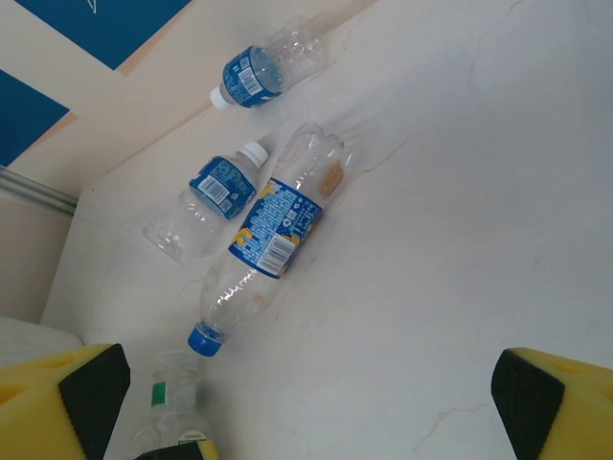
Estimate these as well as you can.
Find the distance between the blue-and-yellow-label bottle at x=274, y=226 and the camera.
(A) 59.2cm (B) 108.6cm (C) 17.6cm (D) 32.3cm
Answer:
D
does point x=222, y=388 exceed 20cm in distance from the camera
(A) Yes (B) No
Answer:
A
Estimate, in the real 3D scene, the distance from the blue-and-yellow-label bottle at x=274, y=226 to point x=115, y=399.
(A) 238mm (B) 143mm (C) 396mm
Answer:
A
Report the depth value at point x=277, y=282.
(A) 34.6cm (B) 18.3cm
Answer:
A
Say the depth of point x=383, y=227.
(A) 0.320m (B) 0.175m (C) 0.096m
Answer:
A
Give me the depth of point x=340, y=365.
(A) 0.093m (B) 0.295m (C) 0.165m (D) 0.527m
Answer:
B
